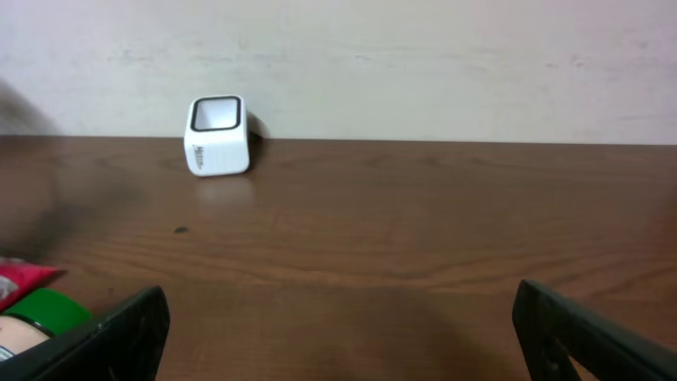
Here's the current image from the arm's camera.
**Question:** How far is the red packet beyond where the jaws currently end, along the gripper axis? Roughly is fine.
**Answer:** 7 inches

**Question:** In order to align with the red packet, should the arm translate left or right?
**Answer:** left

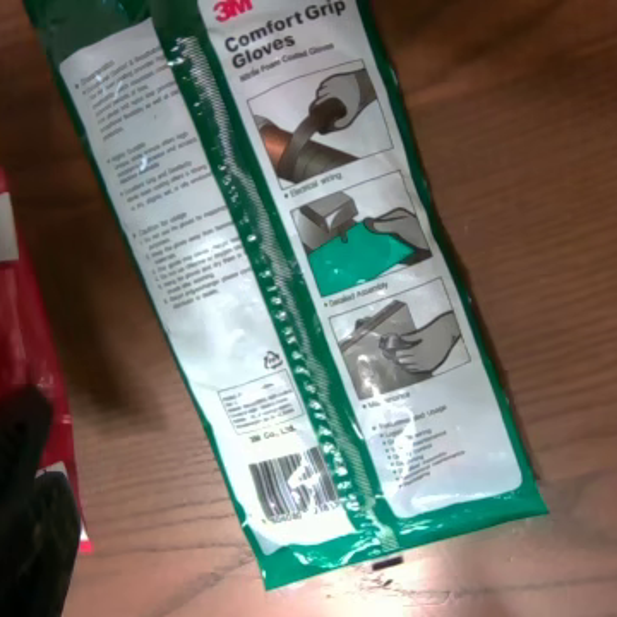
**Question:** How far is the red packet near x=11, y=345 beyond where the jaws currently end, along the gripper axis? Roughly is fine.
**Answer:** 4 inches

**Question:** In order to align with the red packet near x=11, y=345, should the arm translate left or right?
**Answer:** left

